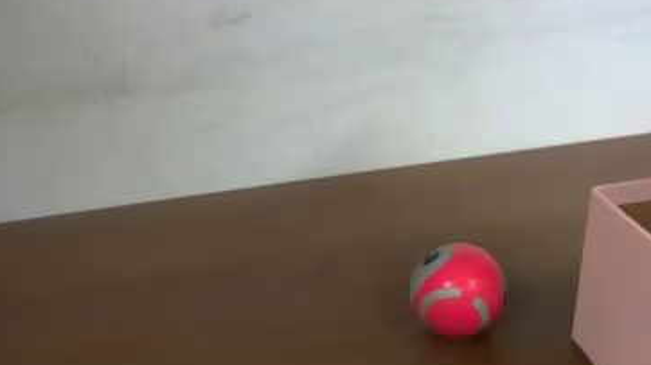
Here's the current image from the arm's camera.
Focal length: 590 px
* **measured depth of the red ball near (459,279):** 13.7 inches.
* **width of the red ball near (459,279) in scene:** 2.2 inches.
